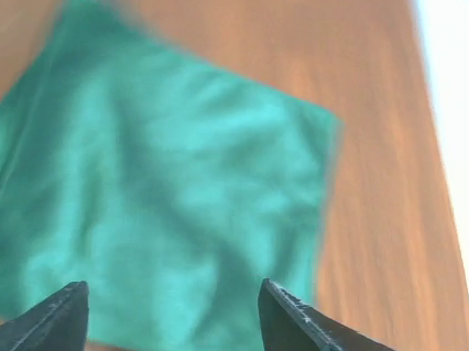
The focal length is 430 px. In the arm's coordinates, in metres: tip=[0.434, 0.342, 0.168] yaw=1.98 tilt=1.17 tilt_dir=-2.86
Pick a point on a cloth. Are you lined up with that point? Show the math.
Cloth: pixel (142, 172)
Going straight down, the gripper lands at: (110, 324)
Gap right in the picture ≈ 0.020 m
Gap up in the picture ≈ 0.113 m
Picture right, in the arm's axes = (cos(yaw), sin(yaw)) = (cos(1.98), sin(1.98)) = (-0.398, 0.917)
Picture up, in the arm's axes = (-sin(yaw), cos(yaw)) = (-0.917, -0.398)
Move = gap right × picture right + gap up × picture up = 0.020 × (-0.398, 0.917) + 0.113 × (-0.917, -0.398) = (-0.112, -0.027) m
Goal = tip + move = (0.434, 0.342) + (-0.112, -0.027) = (0.322, 0.315) m
Length of the move = √((-0.112)² + (-0.027)²) = 0.115 m
Lined up (within 0.02 m)? 0.115 ≥ 0.02, so no
